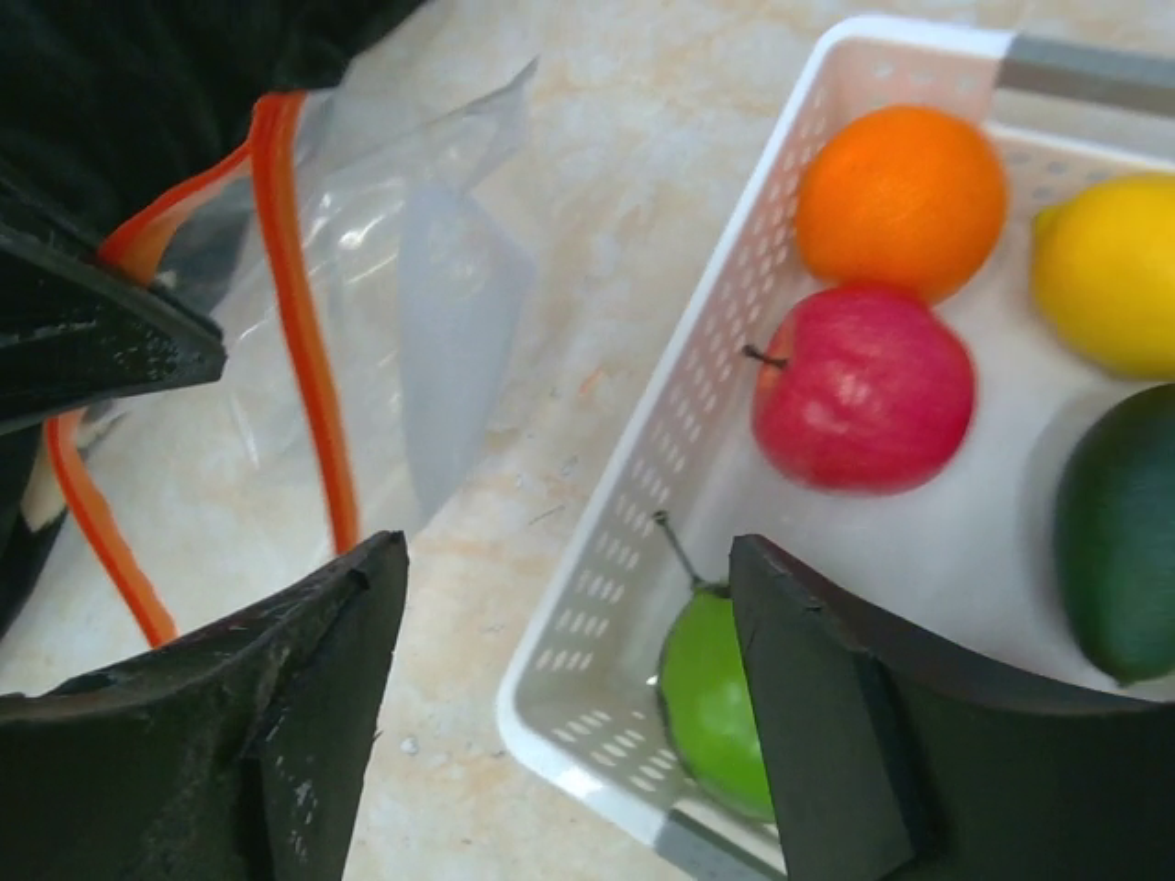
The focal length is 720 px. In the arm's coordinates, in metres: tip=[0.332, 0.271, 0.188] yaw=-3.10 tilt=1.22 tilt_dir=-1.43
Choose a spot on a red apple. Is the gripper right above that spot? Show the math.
Red apple: at (863, 408)
Where the gripper would land: (677, 622)
Offset right in the picture ~ 0.075 m
Offset up in the picture ~ 0.061 m
Picture right, in the arm's axes = (cos(yaw), sin(yaw)) = (cos(-3.10), sin(-3.10)) = (-0.999, -0.042)
Picture up, in the arm's axes = (-sin(yaw), cos(yaw)) = (0.042, -0.999)
Move = offset right * picture right + offset up * picture up = 0.075 * (-0.999, -0.042) + 0.061 * (0.042, -0.999) = (-0.072, -0.064) m
New position = tip + move = (0.332, 0.271) + (-0.072, -0.064) = (0.260, 0.207) m
Length of the move = sqrt((-0.072)**2 + (-0.064)**2) = 0.096 m
Lined up (within 0.02 m)? 0.096 >= 0.02, so no
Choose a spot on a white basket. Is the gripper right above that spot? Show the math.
White basket: at (577, 711)
Where the gripper would land: (677, 622)
Offset right in the picture ~ -0.034 m
Offset up in the picture ~ -0.036 m
Picture right, in the arm's axes = (cos(yaw), sin(yaw)) = (cos(-3.10), sin(-3.10)) = (-0.999, -0.042)
Picture up, in the arm's axes = (-sin(yaw), cos(yaw)) = (0.042, -0.999)
Move = offset right * picture right + offset up * picture up = -0.034 * (-0.999, -0.042) + (-0.036) * (0.042, -0.999) = (0.032, 0.037) m
New position = tip + move = (0.332, 0.271) + (0.032, 0.037) = (0.364, 0.308) m
Length of the move = sqrt(0.032**2 + 0.037**2) = 0.049 m
Lined up (within 0.02 m)? 0.049 >= 0.02, so no
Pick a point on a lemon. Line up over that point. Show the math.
Lemon: at (1104, 246)
Where the gripper would land: (677, 622)
Offset right in the picture ~ 0.161 m
Offset up in the picture ~ 0.115 m
Picture right, in the arm's axes = (cos(yaw), sin(yaw)) = (cos(-3.10), sin(-3.10)) = (-0.999, -0.042)
Picture up, in the arm's axes = (-sin(yaw), cos(yaw)) = (0.042, -0.999)
Move = offset right * picture right + offset up * picture up = 0.161 * (-0.999, -0.042) + 0.115 * (0.042, -0.999) = (-0.156, -0.122) m
New position = tip + move = (0.332, 0.271) + (-0.156, -0.122) = (0.176, 0.149) m
Length of the move = sqrt((-0.156)**2 + (-0.122)**2) = 0.198 m
Lined up before the move (within 0.02 m)? 0.198 >= 0.02, so no
